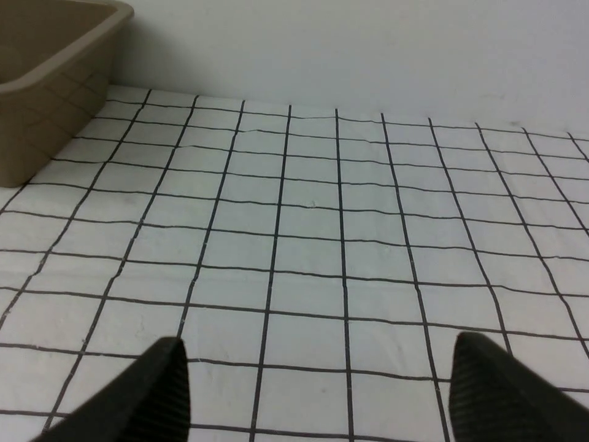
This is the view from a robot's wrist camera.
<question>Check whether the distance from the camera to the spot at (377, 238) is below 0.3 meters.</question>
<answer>no</answer>
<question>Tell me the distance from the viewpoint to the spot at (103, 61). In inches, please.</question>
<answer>I'd say 20 inches.</answer>
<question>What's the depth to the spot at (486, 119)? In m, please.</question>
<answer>I'd say 0.58 meters.</answer>
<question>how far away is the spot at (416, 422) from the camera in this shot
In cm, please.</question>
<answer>28 centimeters or so.</answer>
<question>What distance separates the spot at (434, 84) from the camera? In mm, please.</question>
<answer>That's 559 millimeters.</answer>
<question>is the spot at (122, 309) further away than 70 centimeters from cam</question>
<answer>no</answer>
